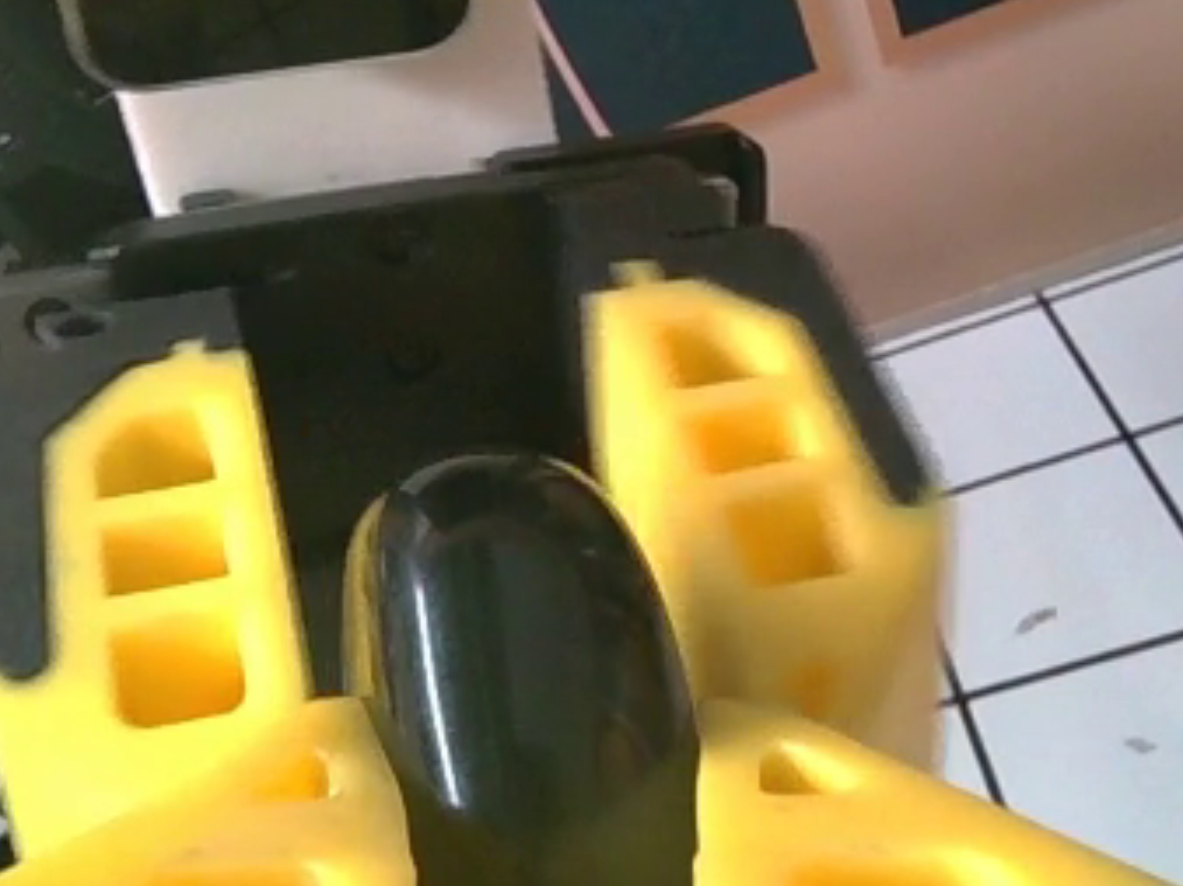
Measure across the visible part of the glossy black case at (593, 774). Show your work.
Actual span ≈ 1.7 cm
Edges: (406, 810), (698, 755)
Span in the image = √((698 - 406)² + (810 - 755)²) = 297 px
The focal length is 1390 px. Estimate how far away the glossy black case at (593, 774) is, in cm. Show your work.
Distance = focal length × actual span / span in the image = 1390 × 1.7 / 297 = 8.0 cm
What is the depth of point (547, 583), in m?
0.085
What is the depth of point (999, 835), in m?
0.071
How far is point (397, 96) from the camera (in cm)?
16.8
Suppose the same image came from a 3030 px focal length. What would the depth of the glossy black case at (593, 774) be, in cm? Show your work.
Distance = focal length × actual span / span in the image = 3030 × 1.7 / 297 = 17.3 cm
